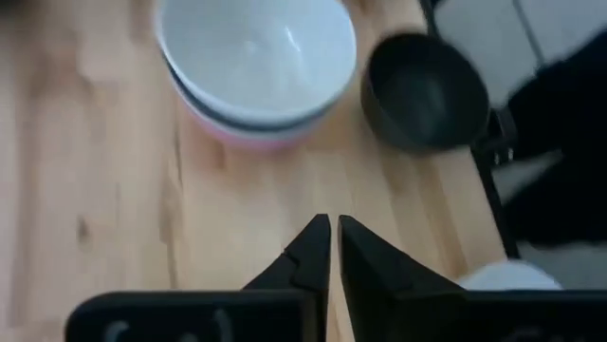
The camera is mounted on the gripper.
range the pink bowl at (252, 133) to the white bowl at (256, 43) ... 10.4 cm
the pink bowl at (252, 133) z-depth ... 24.3 cm
the spot at (327, 230) / the spot at (324, 268) distance ... 2.4 cm
nearest to cam (the white bowl at (256, 43)|the spot at (324, 268)) ... the spot at (324, 268)
